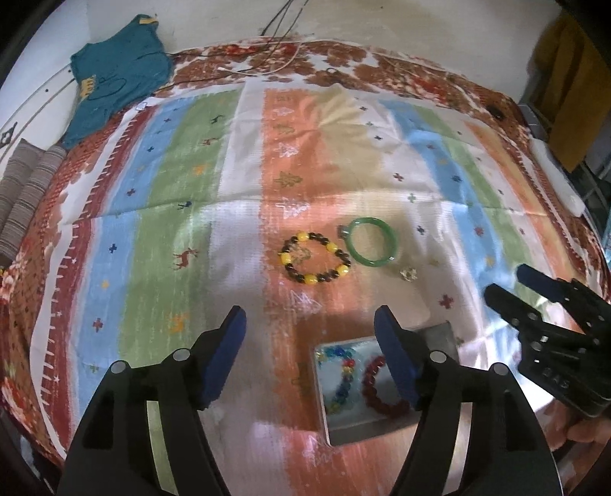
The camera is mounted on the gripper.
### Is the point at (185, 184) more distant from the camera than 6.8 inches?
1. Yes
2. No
1. Yes

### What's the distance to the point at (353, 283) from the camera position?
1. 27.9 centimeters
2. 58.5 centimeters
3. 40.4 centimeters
1. 27.9 centimeters

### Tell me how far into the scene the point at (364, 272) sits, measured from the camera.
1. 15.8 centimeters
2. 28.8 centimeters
2. 28.8 centimeters

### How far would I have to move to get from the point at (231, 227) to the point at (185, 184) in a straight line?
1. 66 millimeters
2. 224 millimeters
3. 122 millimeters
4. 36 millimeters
3. 122 millimeters

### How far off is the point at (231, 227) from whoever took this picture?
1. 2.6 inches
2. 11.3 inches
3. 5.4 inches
2. 11.3 inches

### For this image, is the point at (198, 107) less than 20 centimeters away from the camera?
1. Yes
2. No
2. No

